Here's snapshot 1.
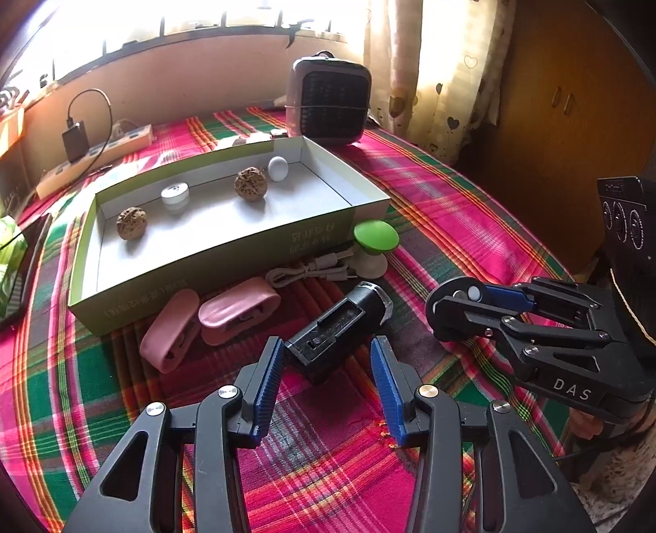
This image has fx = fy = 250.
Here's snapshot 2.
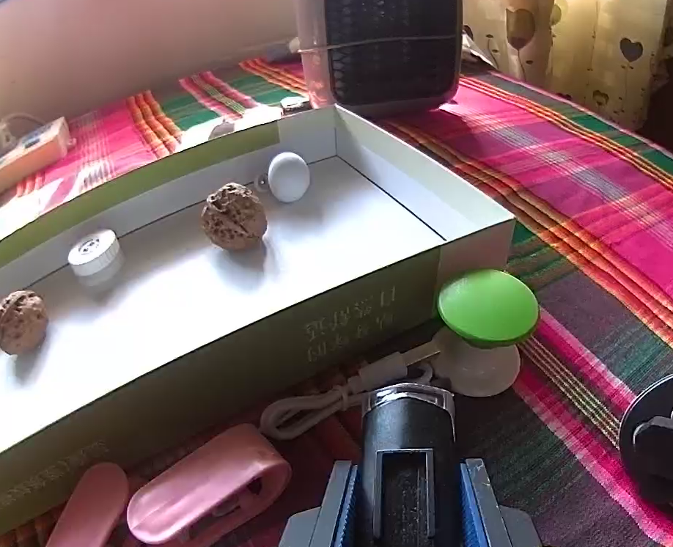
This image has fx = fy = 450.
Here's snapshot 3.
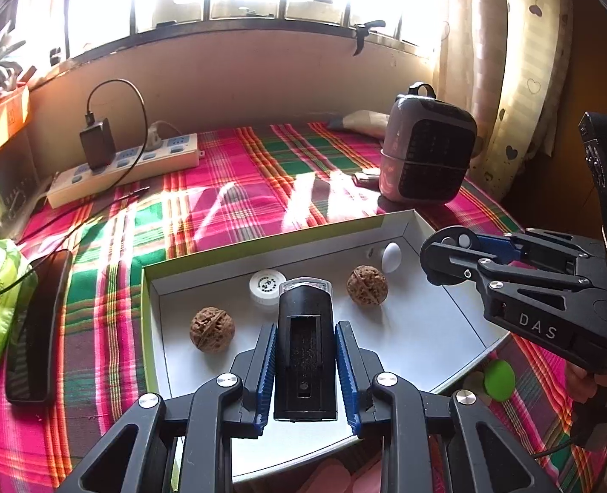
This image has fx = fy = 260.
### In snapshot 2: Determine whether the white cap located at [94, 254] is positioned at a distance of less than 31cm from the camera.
Yes.

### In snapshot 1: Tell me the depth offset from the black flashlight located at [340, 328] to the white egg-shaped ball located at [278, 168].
Approximately 10cm.

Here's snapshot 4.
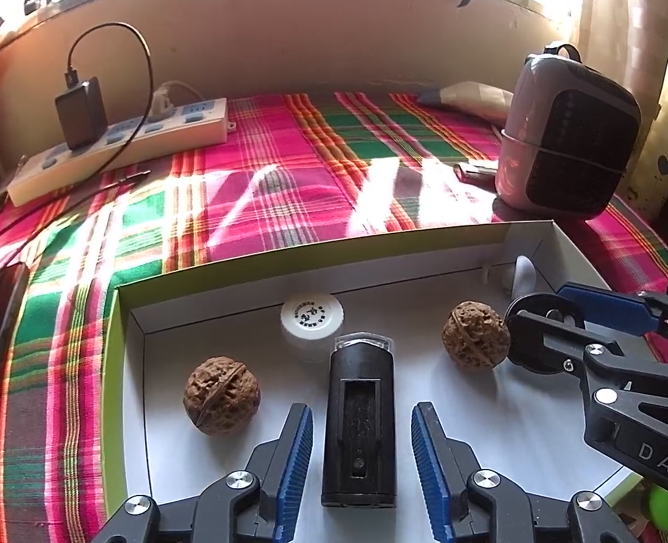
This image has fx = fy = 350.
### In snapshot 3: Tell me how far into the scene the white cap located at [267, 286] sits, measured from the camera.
Looks like 18cm.

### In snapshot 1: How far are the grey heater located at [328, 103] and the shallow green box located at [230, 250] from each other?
Somewhere around 26cm.

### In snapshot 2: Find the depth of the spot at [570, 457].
12cm from the camera.

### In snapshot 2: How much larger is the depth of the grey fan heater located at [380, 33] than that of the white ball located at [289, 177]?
It's 5cm farther away.

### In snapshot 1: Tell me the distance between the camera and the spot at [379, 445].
About 11cm.

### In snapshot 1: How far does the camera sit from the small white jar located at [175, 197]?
The depth is 19cm.

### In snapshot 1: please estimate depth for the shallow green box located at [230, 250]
About 14cm from the camera.

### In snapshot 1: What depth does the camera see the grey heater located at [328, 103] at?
Close to 27cm.

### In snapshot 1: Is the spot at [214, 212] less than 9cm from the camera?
No.

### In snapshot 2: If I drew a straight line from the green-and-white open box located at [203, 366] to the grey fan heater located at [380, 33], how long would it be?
Best guess: 26cm.

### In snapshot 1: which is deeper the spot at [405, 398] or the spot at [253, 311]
The spot at [253, 311] is farther.

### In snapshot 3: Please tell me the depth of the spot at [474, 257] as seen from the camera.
I'd say 13cm.

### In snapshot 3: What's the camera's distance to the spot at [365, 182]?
Estimated at 33cm.

